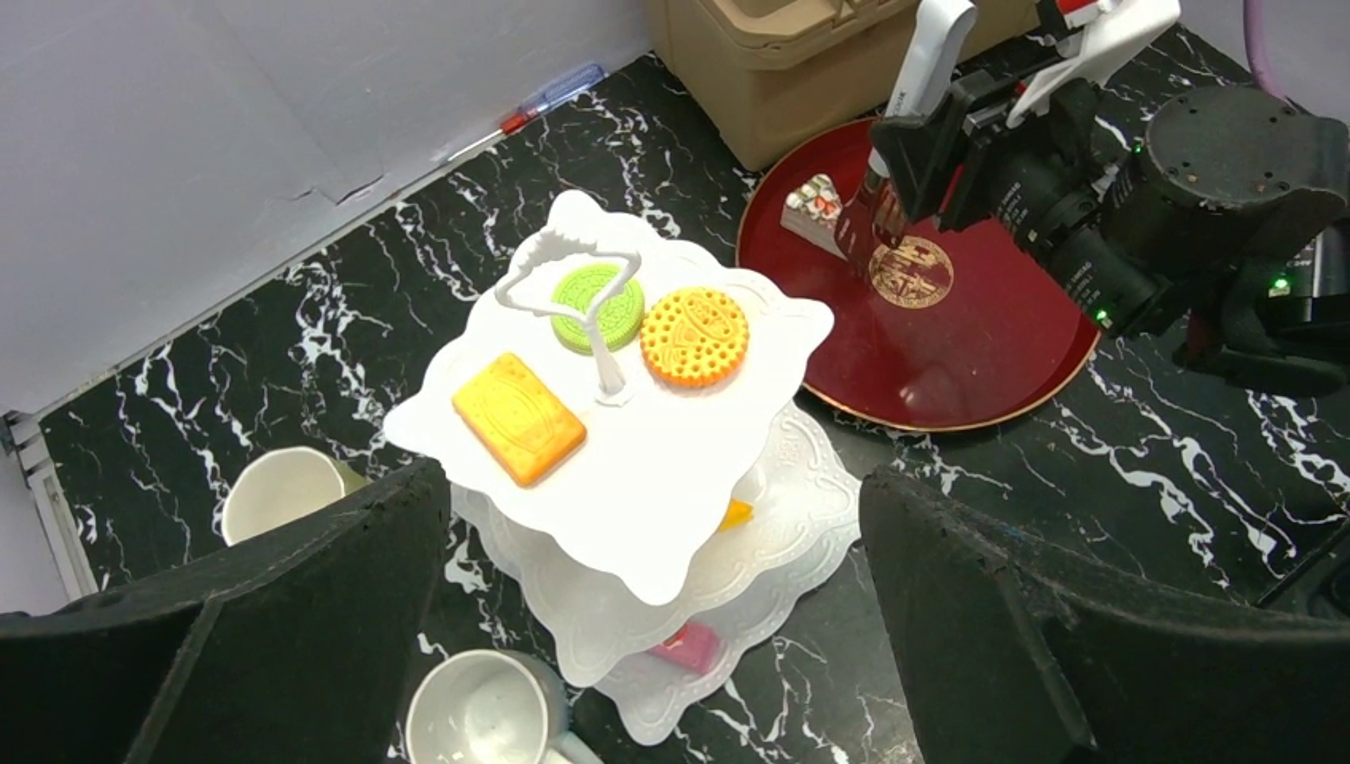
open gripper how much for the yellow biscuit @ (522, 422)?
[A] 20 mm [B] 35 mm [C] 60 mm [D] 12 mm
B
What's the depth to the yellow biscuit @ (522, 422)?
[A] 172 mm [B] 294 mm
B
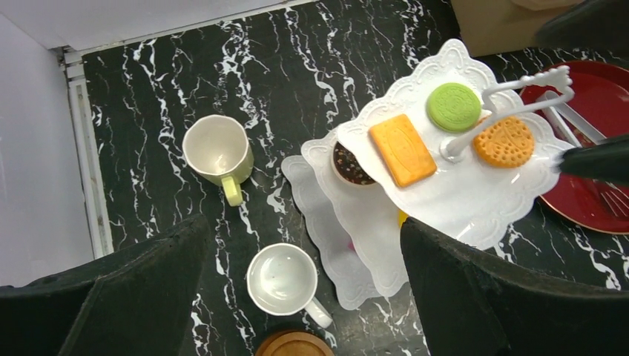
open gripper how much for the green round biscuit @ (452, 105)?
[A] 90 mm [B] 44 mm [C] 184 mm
B
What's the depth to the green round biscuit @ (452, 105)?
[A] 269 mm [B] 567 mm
A
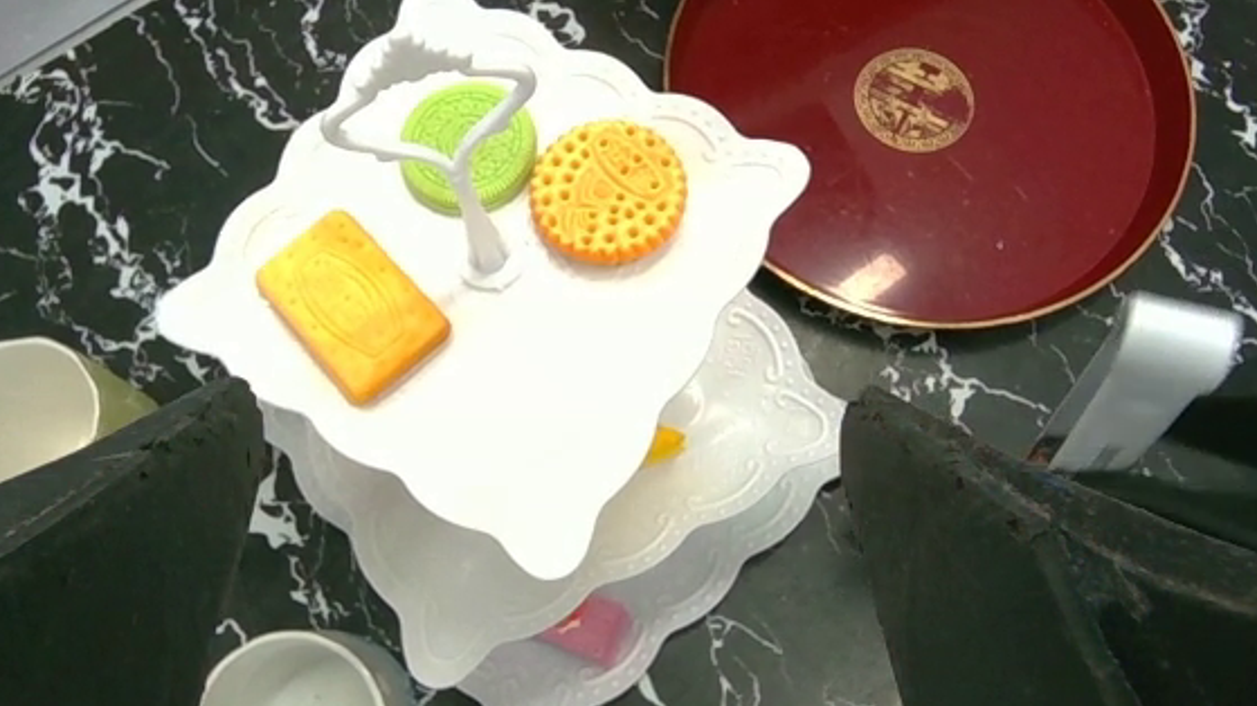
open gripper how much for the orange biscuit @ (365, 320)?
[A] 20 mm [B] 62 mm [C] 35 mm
C
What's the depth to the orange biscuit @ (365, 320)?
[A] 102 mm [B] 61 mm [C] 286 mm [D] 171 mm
C
